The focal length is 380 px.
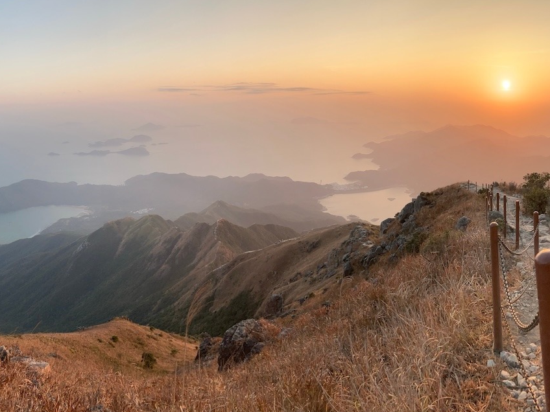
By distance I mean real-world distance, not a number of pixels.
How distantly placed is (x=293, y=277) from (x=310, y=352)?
6002cm

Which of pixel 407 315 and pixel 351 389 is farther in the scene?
pixel 407 315

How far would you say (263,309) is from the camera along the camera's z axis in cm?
5531

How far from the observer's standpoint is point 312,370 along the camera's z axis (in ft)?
15.9

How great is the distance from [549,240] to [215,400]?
10611mm

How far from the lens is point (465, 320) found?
16.1 ft

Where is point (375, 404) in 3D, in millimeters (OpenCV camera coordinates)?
(948, 1869, 3494)

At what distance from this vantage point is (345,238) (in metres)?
68.0

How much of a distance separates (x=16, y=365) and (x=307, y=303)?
31658 millimetres

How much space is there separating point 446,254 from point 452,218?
1506 cm

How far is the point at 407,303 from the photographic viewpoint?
251 inches

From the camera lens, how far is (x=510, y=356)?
426 cm

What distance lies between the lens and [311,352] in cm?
619

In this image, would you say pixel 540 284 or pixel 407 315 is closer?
pixel 540 284

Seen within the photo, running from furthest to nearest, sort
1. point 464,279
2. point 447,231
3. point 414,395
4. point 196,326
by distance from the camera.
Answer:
point 196,326
point 447,231
point 464,279
point 414,395

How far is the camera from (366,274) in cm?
2881

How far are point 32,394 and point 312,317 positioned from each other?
10180 mm

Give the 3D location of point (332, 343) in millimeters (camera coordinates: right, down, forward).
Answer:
(984, 2325, 6355)

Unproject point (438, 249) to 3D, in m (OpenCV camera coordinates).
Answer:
(5.90, 1.57, 13.16)

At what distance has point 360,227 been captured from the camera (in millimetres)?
55138

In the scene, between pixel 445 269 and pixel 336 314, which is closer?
pixel 445 269

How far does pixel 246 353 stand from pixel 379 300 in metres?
12.9

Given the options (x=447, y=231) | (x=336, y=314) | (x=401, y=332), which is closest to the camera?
(x=401, y=332)
